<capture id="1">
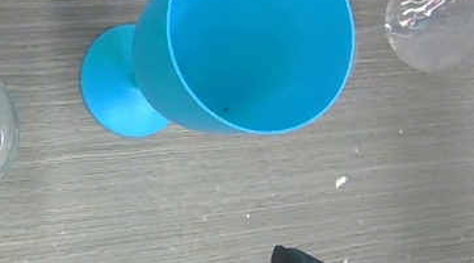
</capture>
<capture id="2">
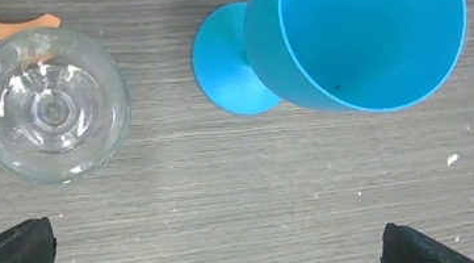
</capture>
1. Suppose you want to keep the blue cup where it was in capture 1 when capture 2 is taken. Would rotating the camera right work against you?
No.
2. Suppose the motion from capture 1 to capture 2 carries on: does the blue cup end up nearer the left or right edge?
Right.
